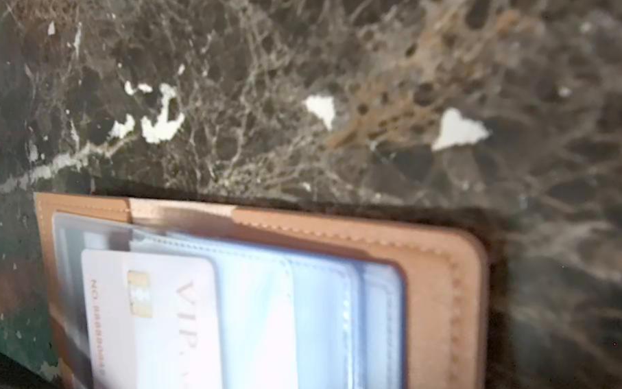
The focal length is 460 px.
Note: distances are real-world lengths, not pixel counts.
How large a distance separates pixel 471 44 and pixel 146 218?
9.4 cm

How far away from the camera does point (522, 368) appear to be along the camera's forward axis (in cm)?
7.2

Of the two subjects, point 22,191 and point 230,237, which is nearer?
point 230,237

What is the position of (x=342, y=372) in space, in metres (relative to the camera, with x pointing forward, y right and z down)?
(0.084, 0.005, 0.031)

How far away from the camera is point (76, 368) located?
161 millimetres

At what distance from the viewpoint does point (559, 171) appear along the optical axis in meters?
0.068

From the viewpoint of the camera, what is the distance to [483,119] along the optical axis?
0.074 m

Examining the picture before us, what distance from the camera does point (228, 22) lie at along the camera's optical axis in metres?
0.109

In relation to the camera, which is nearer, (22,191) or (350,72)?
(350,72)

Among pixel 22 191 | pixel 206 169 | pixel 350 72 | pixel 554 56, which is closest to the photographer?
pixel 554 56

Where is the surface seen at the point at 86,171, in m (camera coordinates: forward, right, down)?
(0.161, -0.081, -0.007)

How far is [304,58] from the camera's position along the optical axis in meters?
0.096

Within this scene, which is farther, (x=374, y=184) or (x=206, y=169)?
(x=206, y=169)

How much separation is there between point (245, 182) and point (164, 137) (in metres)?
0.035

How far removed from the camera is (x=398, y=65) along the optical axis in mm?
83

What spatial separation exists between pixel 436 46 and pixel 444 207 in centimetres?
2.5

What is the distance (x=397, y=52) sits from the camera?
0.082 meters

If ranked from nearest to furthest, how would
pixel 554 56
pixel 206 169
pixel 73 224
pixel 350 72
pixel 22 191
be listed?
pixel 554 56, pixel 350 72, pixel 206 169, pixel 73 224, pixel 22 191

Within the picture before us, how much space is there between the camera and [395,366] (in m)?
0.078

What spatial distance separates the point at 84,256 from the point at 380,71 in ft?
0.348

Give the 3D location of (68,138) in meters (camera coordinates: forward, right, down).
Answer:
(0.169, -0.092, -0.019)

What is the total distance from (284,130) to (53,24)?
12.4 centimetres
